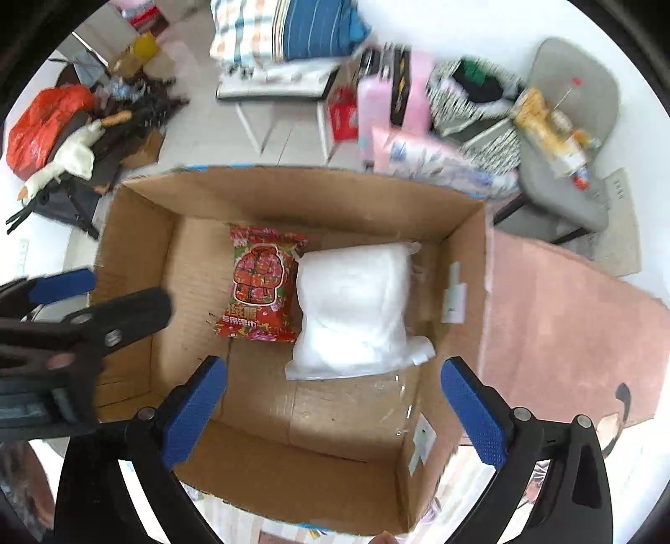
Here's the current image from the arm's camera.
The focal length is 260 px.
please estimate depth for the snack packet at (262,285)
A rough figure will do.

23 cm

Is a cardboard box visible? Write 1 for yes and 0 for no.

1

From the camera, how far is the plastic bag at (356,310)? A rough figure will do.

19 cm

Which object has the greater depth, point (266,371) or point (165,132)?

Point (165,132)

